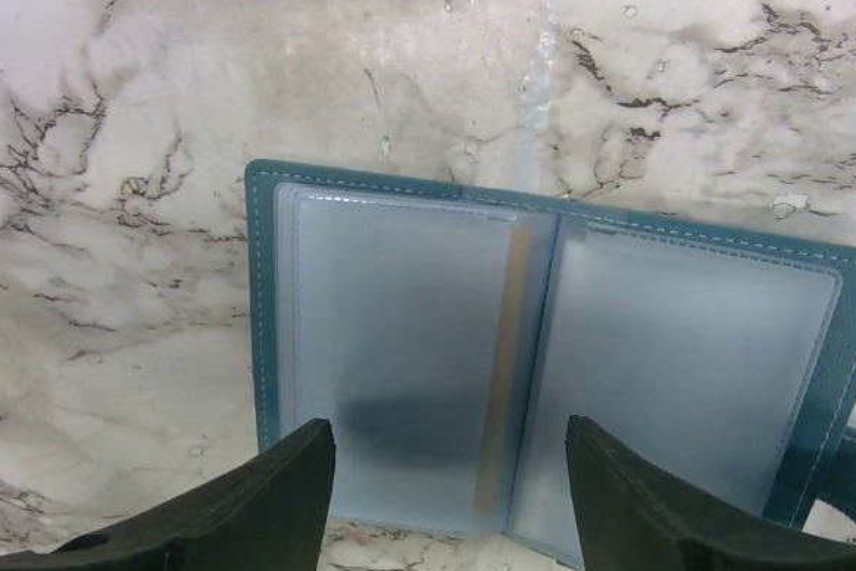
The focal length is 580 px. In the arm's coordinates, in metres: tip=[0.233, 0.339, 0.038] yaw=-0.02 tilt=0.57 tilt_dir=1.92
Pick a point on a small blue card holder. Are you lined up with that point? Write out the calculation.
Small blue card holder: pixel (440, 317)
Going straight down, the gripper lands at: (455, 419)
Offset right in the image ≈ -0.003 m
Offset up in the image ≈ 0.029 m
Image right, in the arm's axes = (cos(yaw), sin(yaw)) = (cos(-0.02), sin(-0.02)) = (1.000, -0.020)
Image up, in the arm's axes = (-sin(yaw), cos(yaw)) = (0.020, 1.000)
Move = offset right × image right + offset up × image up = -0.003 × (1.000, -0.020) + 0.029 × (0.020, 1.000) = (-0.002, 0.029) m
Goal = tip + move = (0.233, 0.339) + (-0.002, 0.029) = (0.231, 0.368) m
Length of the move = √((-0.002)² + 0.029²) = 0.029 m
Lined up (within 0.02 m)? 0.029 ≥ 0.02, so no
